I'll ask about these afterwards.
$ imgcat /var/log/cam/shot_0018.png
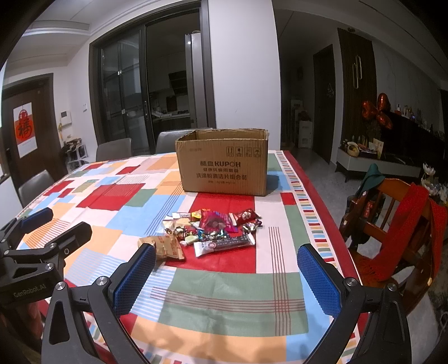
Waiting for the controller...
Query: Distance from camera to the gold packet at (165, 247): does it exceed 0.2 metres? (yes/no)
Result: Yes
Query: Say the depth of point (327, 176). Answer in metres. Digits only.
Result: 2.20
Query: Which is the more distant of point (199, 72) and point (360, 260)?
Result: point (199, 72)
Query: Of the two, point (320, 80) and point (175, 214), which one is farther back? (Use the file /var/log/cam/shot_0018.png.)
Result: point (320, 80)
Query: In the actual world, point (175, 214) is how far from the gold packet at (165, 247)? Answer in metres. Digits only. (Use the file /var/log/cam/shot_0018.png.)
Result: 0.11
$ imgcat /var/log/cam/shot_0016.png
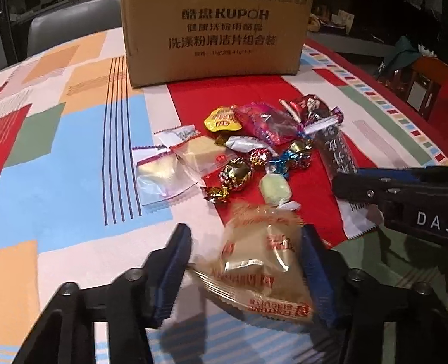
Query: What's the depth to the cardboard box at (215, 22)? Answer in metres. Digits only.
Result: 0.23
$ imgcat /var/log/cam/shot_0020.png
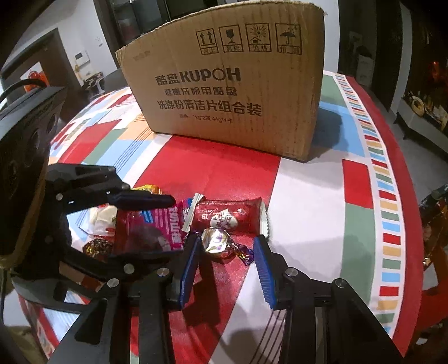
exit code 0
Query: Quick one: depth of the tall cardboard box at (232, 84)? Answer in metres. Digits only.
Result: 0.13
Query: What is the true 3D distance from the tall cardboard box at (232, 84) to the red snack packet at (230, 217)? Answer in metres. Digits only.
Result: 0.11
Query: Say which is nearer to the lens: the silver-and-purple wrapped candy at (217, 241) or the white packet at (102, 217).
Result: silver-and-purple wrapped candy
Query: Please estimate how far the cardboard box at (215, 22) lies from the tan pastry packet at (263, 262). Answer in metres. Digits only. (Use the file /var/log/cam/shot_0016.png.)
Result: 0.25
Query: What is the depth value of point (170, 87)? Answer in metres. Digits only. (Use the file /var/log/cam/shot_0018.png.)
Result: 3.19
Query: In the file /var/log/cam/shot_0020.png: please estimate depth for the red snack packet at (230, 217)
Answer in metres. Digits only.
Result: 0.13
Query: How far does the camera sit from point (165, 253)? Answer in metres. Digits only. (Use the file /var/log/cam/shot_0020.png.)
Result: 0.11
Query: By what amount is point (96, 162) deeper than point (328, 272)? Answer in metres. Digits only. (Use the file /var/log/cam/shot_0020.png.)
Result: 0.15
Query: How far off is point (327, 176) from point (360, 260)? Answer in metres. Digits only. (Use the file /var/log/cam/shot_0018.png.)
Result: 2.04
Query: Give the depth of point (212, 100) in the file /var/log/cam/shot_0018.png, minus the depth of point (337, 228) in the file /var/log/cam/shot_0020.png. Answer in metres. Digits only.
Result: 1.28
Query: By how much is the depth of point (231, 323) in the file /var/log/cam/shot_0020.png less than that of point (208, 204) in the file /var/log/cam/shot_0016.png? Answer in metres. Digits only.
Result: 0.07
